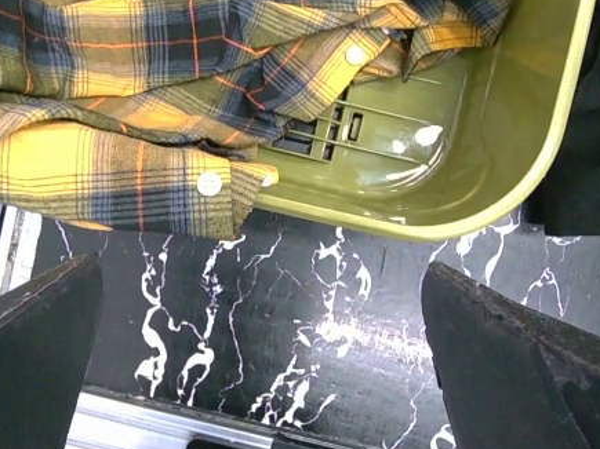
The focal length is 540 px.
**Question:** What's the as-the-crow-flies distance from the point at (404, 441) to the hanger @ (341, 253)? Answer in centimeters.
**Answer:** I don't see the hanger anywhere in the frame.

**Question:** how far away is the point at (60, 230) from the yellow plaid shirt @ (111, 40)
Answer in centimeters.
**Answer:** About 17.0 centimeters apart.

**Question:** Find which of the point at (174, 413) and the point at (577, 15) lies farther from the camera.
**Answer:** That's the point at (174, 413).

